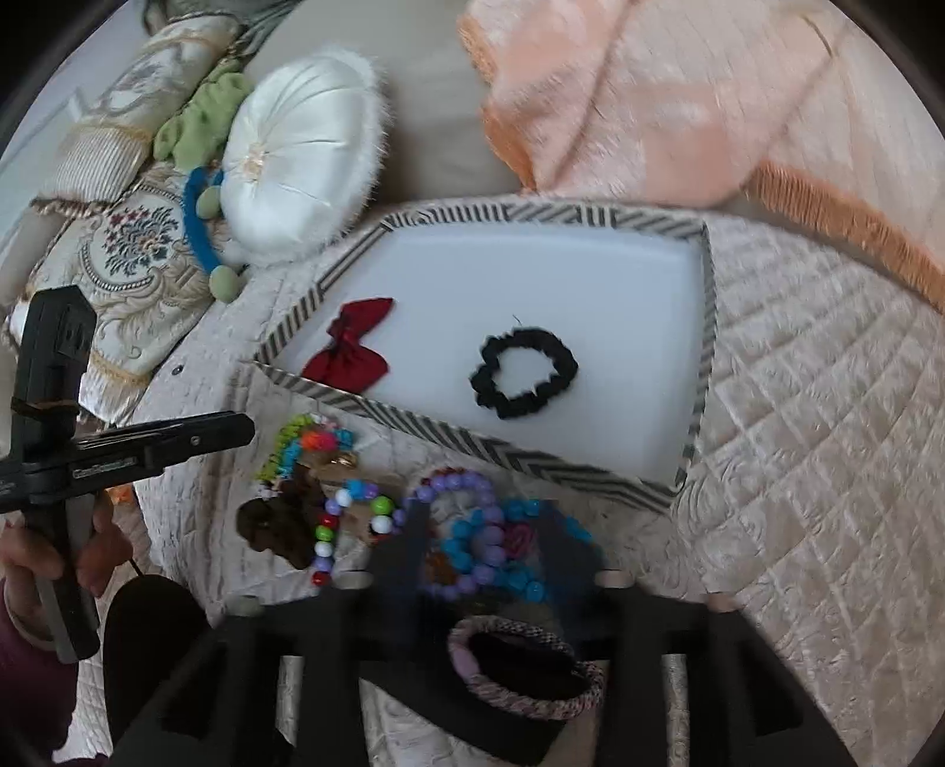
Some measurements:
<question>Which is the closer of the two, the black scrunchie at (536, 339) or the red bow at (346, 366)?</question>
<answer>the black scrunchie</answer>
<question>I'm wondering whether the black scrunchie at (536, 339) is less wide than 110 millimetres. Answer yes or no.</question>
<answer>yes</answer>
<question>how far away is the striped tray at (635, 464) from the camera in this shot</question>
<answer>172 millimetres</answer>
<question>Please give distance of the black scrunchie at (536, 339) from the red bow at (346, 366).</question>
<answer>140 millimetres</answer>
